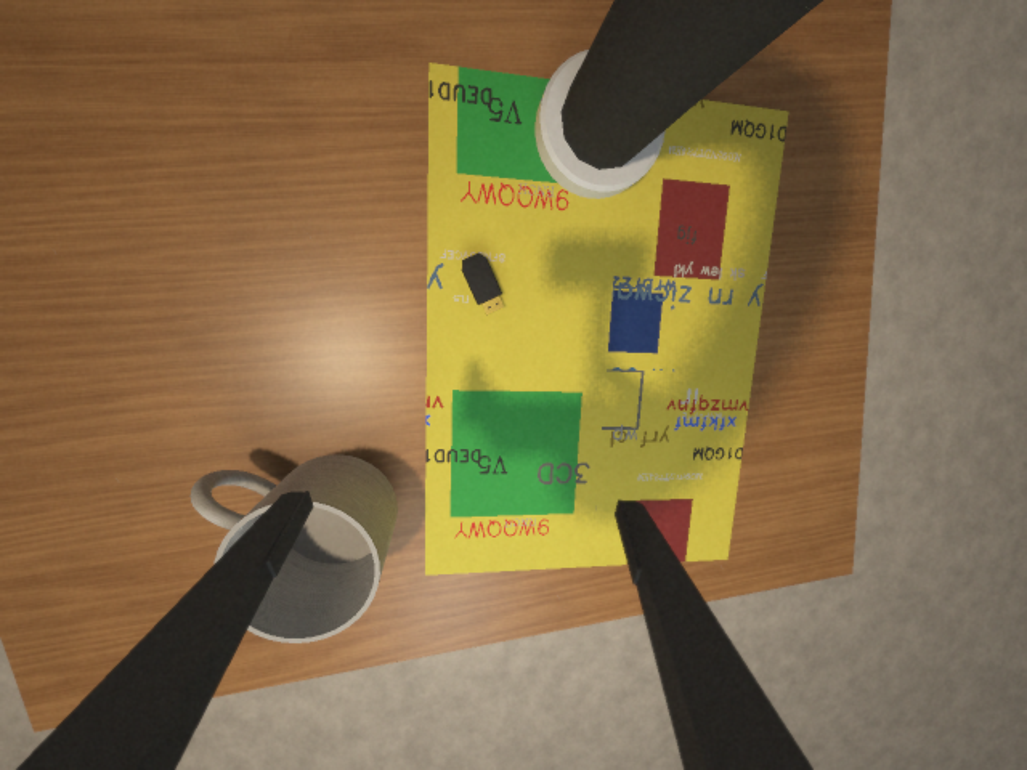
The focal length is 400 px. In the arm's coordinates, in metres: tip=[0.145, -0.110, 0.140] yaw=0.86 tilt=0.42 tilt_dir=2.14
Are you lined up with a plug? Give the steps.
Plug: pixel (482, 283)
Going straight down, the gripper lands at: (457, 387)
Gap right in the image ≈ 0.016 m
Gap up in the image ≈ 0.077 m
Image right, in the arm's axes = (cos(yaw), sin(yaw)) = (cos(0.86), sin(0.86)) = (0.652, 0.758)
Image up, in the arm's axes = (-sin(yaw), cos(yaw)) = (-0.758, 0.652)
Move = gap right · image right + gap up · image up = 0.016 · (0.652, 0.758) + 0.077 · (-0.758, 0.652) = (-0.048, 0.062) m
Target = tip + move = (0.145, -0.110) + (-0.048, 0.062) = (0.097, -0.048) m
Length of the move = √((-0.048)² + 0.062²) = 0.078 m
Lined up (within 0.02 m)? 0.078 ≥ 0.02, so no
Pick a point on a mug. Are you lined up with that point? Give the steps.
Mug: pixel (323, 549)
Going straight down, the gripper lands at: (457, 387)
Gap right in the image ≈ -0.100 m
Gap up in the image ≈ -0.129 m
Image right, in the arm's axes = (cos(yaw), sin(yaw)) = (cos(0.86), sin(0.86)) = (0.652, 0.758)
Image up, in the arm's axes = (-sin(yaw), cos(yaw)) = (-0.758, 0.652)
Move = gap right · image right + gap up · image up = -0.100 · (0.652, 0.758) + (-0.129) · (-0.758, 0.652) = (0.033, -0.160) m
Target = tip + move = (0.145, -0.110) + (0.033, -0.160) = (0.178, -0.270) m
Length of the move = √(0.033² + (-0.160)²) = 0.163 m
Lined up (within 0.02 m)? 0.163 ≥ 0.02, so no
